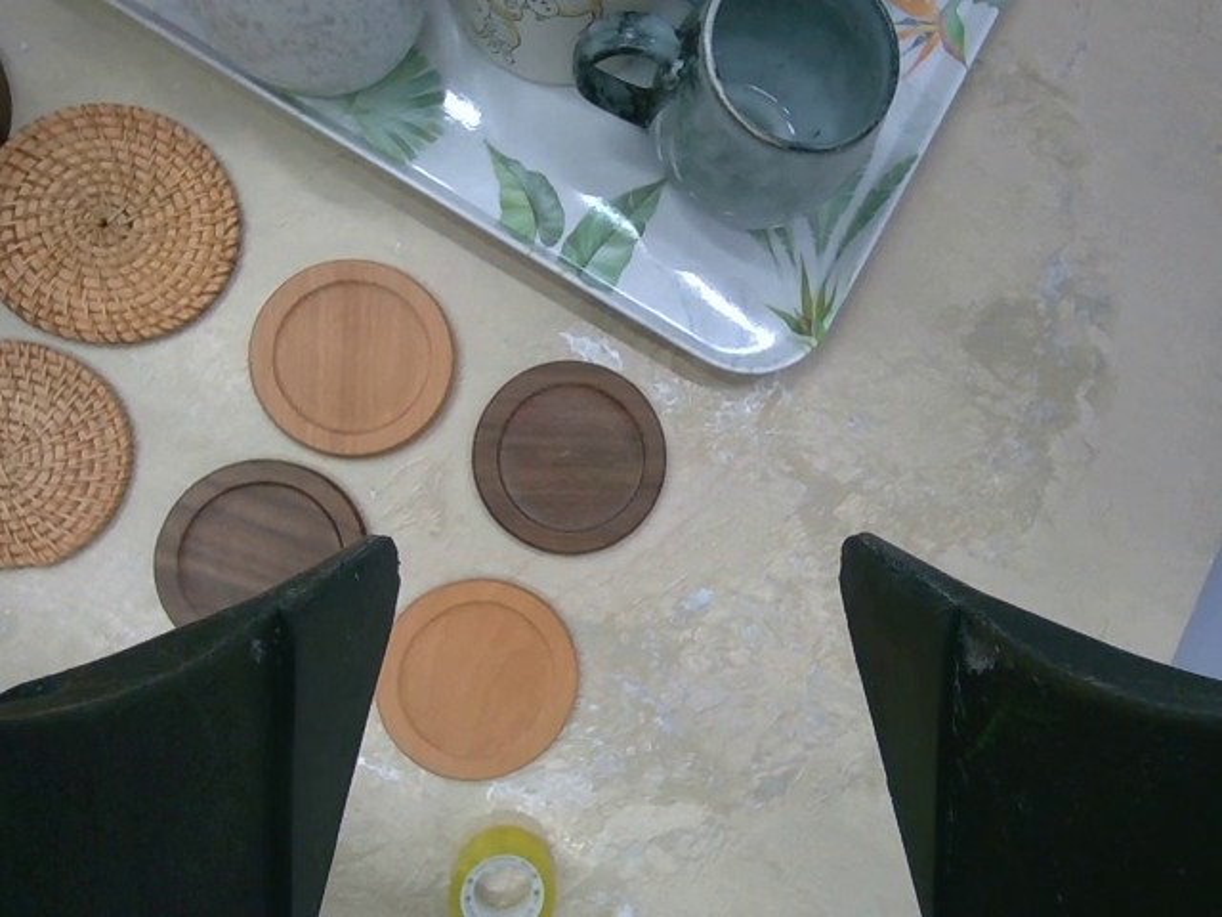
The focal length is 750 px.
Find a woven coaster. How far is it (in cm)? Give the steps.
Position in the image: (121, 224)
Edges: (120, 106), (120, 341)
Apparent span = 341 - 106 = 235 px
Actual span ≈ 10.6 cm
Depth = focal length × actual span / apparent span = 750 × 10.6 / 235 = 33.8 cm
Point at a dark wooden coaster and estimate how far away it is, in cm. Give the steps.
Position in the image: (569, 440)
Edges: (474, 457), (665, 457)
Apparent span = 665 - 474 = 191 px
Actual span ≈ 8.9 cm
Depth = focal length × actual span / apparent span = 750 × 8.9 / 191 = 34.9 cm
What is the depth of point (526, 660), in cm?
34.3
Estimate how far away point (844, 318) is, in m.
0.378
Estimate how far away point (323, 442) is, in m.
0.335
